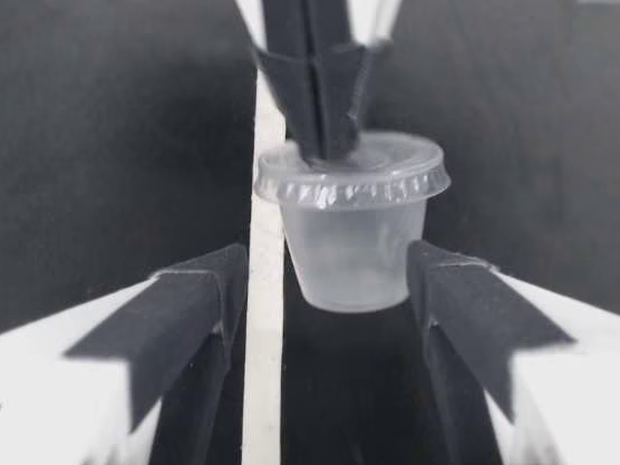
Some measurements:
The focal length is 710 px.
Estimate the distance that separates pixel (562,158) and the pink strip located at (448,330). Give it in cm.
No pink strip in view, so I can't say.

At what distance from the camera does pixel (594,299) appear? Give it in cm.
About 18.2 cm from the camera.

